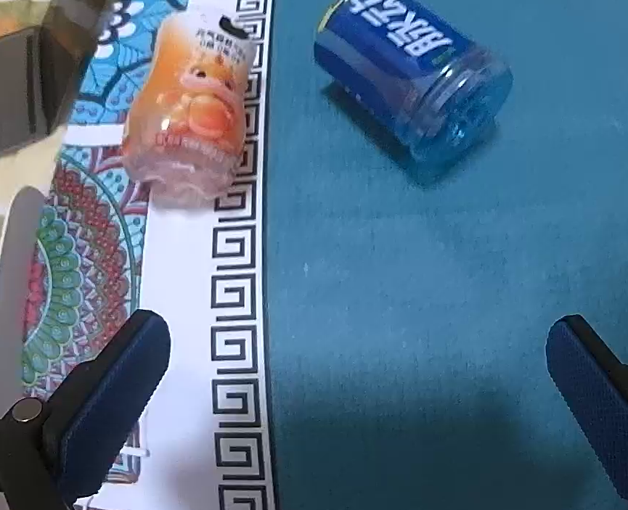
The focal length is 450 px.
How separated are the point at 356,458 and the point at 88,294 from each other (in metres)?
0.153

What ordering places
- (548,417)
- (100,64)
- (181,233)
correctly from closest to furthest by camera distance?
(548,417), (181,233), (100,64)

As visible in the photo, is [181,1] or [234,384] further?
[181,1]

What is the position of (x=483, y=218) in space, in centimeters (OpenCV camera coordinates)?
(8.6, -1.8, 21.5)

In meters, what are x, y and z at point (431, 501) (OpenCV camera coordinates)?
(0.049, 0.113, 0.174)

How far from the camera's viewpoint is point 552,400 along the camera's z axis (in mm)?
183

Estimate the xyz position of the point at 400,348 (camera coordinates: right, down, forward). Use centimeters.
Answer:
(3.8, 4.3, 19.8)

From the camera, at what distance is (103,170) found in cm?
23.5

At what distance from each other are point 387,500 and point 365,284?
4.04 inches

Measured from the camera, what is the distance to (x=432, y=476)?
17.8 cm

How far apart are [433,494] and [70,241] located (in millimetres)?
220

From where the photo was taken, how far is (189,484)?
0.182 metres

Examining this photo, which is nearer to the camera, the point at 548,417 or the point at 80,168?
the point at 548,417

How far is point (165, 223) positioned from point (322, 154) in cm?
9.1

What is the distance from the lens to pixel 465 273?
8.15 inches

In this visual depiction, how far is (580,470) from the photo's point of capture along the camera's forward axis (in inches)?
6.64

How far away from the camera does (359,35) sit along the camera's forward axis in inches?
7.49

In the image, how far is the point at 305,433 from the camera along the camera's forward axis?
7.44 inches

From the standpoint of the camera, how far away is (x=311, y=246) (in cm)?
21.7

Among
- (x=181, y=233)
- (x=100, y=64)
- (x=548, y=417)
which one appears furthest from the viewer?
(x=100, y=64)

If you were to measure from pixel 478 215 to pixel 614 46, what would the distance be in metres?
0.193

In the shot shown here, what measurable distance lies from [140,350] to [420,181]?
0.555ft

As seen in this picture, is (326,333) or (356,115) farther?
(356,115)
